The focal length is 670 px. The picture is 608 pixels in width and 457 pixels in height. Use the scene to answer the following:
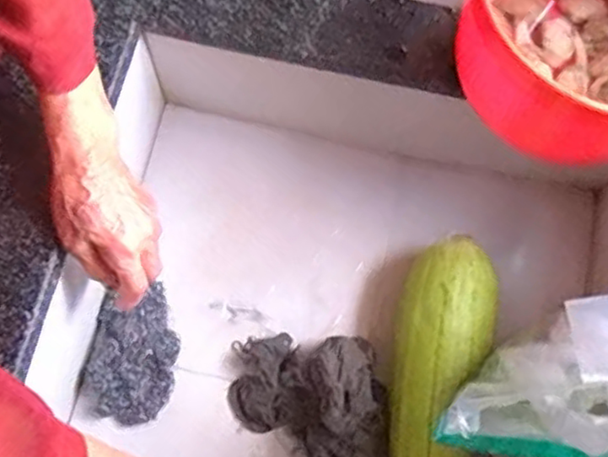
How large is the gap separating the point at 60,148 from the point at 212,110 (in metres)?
0.281

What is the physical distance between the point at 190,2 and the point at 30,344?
311 millimetres

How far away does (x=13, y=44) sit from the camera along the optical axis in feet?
1.438

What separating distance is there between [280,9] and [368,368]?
335 millimetres

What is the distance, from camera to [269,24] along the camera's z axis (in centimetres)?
57.6

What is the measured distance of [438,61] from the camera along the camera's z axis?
568 millimetres

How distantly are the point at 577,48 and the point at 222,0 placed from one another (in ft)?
0.970

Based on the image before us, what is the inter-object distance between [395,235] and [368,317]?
9.4 centimetres

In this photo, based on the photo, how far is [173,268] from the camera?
0.681m

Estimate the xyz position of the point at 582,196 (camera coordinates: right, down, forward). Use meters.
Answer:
(0.295, -0.033, 0.723)

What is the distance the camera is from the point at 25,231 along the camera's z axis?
0.499 m

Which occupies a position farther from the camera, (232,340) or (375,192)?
(375,192)

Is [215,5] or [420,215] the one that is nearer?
[215,5]

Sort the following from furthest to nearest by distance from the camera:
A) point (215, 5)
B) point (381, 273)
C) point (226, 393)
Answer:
point (381, 273)
point (226, 393)
point (215, 5)

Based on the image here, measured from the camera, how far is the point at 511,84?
47.1cm

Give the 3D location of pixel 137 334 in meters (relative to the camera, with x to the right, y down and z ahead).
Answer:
(-0.157, 0.099, 0.623)

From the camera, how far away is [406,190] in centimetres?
73.3

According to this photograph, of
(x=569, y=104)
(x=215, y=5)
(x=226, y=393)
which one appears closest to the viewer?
(x=569, y=104)

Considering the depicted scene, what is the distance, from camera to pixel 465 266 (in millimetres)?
616

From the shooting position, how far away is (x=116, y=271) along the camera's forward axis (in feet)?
1.629

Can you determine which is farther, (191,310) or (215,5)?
(191,310)

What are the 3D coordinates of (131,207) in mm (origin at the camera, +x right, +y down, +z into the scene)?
(-128, -15, 497)

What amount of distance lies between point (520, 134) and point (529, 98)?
0.163 ft
